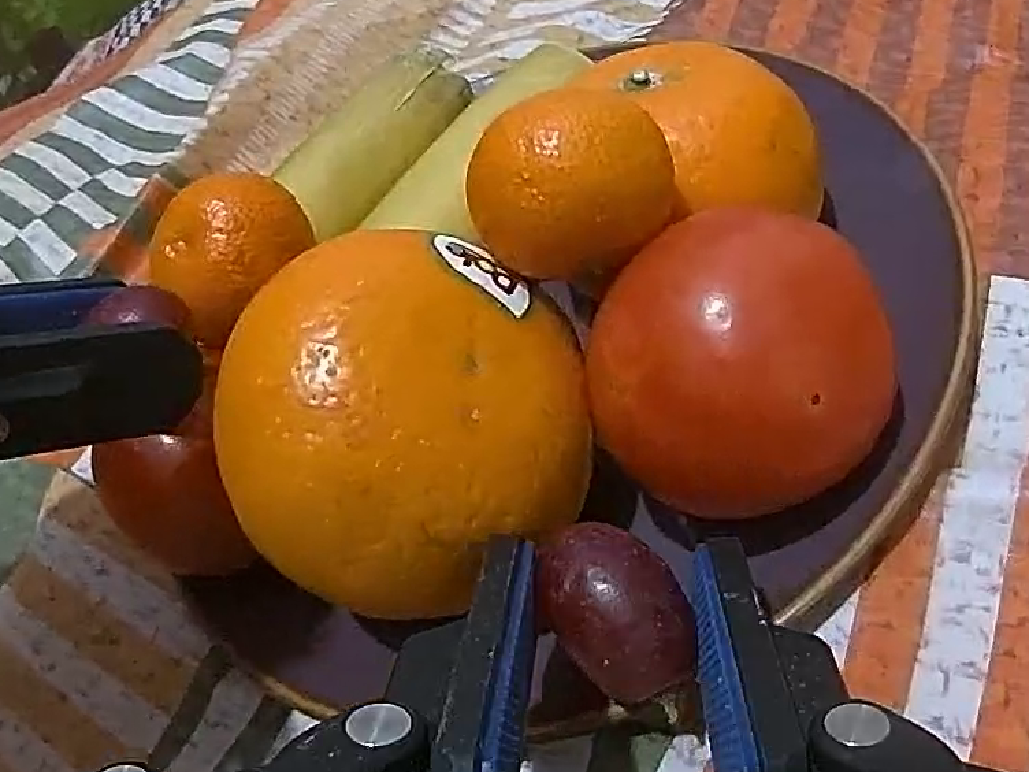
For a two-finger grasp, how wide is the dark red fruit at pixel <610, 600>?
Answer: 1.9 centimeters.
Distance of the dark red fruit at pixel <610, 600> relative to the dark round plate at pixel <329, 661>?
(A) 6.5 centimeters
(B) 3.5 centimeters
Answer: (A)
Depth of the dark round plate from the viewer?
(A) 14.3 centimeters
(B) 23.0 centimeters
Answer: (A)
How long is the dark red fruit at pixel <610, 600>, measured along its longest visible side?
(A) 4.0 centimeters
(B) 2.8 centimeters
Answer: (B)
